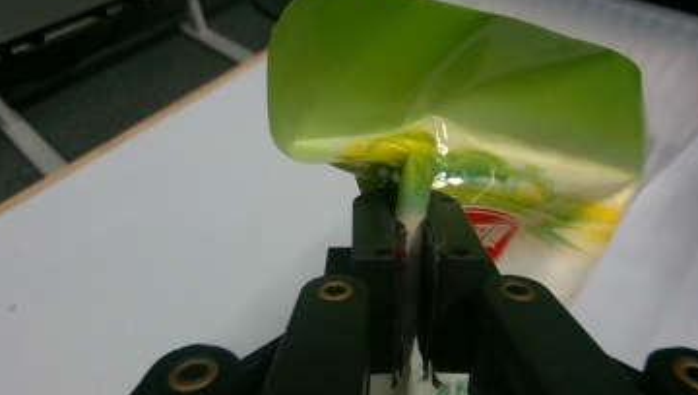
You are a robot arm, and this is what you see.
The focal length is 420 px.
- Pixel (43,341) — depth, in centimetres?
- 26.5 centimetres.
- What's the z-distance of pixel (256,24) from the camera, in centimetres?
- 183.5 centimetres.
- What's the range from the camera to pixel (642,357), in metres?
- 0.236 metres.
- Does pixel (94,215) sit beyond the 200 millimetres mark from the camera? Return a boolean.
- True
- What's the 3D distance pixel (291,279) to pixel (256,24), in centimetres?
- 178.1 centimetres.
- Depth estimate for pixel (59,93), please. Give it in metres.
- 1.589 metres.
